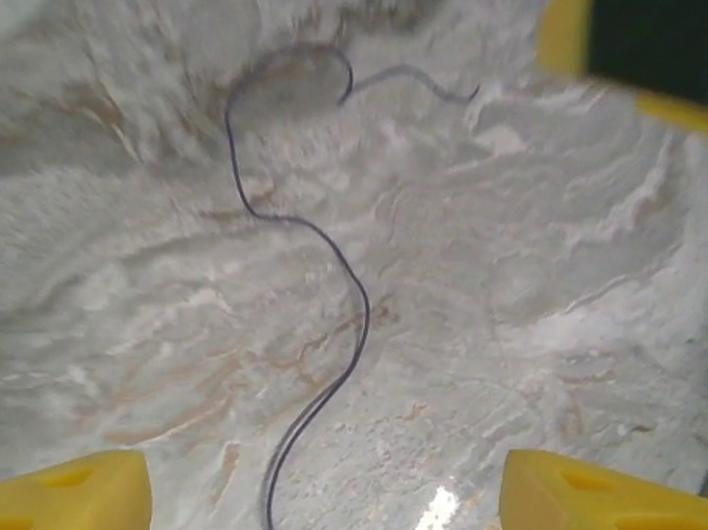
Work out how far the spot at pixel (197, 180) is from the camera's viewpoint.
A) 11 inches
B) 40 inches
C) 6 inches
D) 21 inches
A
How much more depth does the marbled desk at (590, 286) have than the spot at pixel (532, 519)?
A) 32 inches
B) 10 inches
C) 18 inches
B
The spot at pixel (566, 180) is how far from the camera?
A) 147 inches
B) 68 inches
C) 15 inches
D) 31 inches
C
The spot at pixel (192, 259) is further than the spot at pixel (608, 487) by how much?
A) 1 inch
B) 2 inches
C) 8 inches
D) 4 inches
C
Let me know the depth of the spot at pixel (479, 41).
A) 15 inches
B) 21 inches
A
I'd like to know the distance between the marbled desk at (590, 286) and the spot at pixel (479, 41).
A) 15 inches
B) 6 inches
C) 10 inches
B
